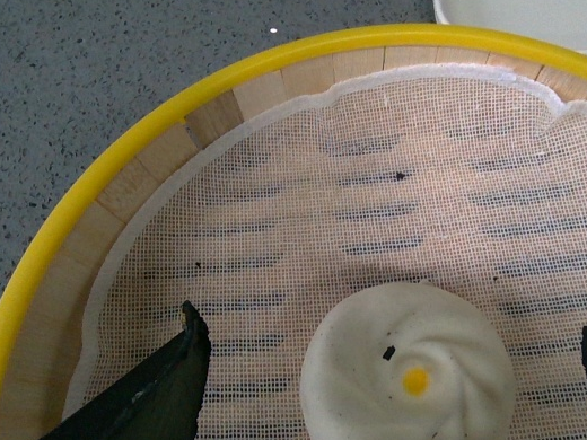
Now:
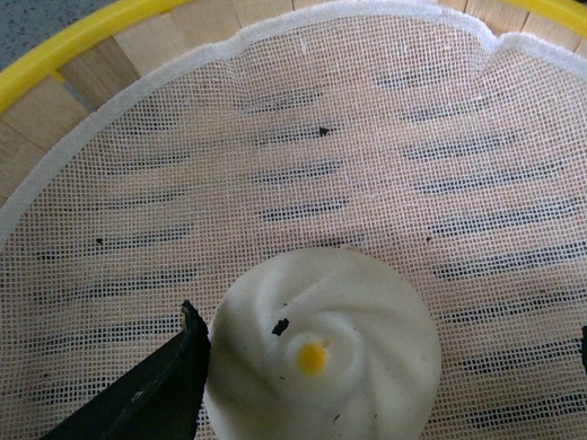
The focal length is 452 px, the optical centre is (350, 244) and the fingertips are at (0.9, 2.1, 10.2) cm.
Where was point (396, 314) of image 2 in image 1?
[482, 346]
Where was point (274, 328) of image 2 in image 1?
[384, 354]
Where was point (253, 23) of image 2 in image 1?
[346, 79]
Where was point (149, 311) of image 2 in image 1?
[243, 331]
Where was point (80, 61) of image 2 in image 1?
[203, 109]
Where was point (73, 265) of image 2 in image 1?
[175, 285]
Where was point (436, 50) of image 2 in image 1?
[505, 109]
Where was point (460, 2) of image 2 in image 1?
[533, 72]
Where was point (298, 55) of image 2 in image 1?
[380, 107]
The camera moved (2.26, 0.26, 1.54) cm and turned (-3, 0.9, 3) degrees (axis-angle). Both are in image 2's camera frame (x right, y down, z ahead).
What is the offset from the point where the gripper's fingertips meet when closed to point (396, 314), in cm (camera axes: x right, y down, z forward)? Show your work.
In image 1: (482, 346)
Lens distortion: small
Corrected for the turn = (482, 346) rotated by (3, -0.9, -3) degrees = (478, 314)
Disparity in x = 478 − 396 = 82 px
Pixels from centre = 478 − 350 = 128 px
Depth = (focal length × move right − pixels from centre × move ahead) ÷ disparity = (452 × 2.26 − 128 × 1.54) ÷ 82 = (1021.52 − 197.12) ÷ 82 = 824.4 ÷ 82 = 10.1 cm
Right of the camera = (x − centre x) × depth ÷ focal length = (396 − 350) × 10.1 ÷ 452 = 1.0 cm
Down from the camera = (y − centre y) × depth ÷ focal length = (314 − 244) × 10.1 ÷ 452 = 1.6 cm
Offset = (right, down, depth) − fingertips = (1.0, 1.6, 10.1) − (0.9, 2.1, 10.2) = (0.1, -0.5, -0.1) cm
Between the fingers? yes
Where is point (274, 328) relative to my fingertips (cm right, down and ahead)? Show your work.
In image 1: (384, 354)
Lens distortion: small
Corrected for the turn = (384, 354) rotated by (3, -0.9, -3) degrees = (382, 327)
Disparity in x = 382 − 274 = 108 px
Pixels from centre = 382 − 350 = 32 px
Depth = (focal length × move right − pixels from centre × move ahead) ÷ disparity = (452 × 2.26 − 32 × 1.54) ÷ 108 = (1021.52 − 49.28) ÷ 108 = 972.24 ÷ 108 = 9.0 cm
Right of the camera = (x − centre x) × depth ÷ focal length = (274 − 350) × 9.0 ÷ 452 = -1.5 cm
Down from the camera = (y − centre y) × depth ÷ focal length = (328 − 244) × 9.0 ÷ 452 = 1.7 cm
Offset = (right, down, depth) − fingertips = (-1.5, 1.7, 9.0) − (0.9, 2.1, 10.2) = (-2.4, -0.4, -1.2) cm
Between the fingers? maybe
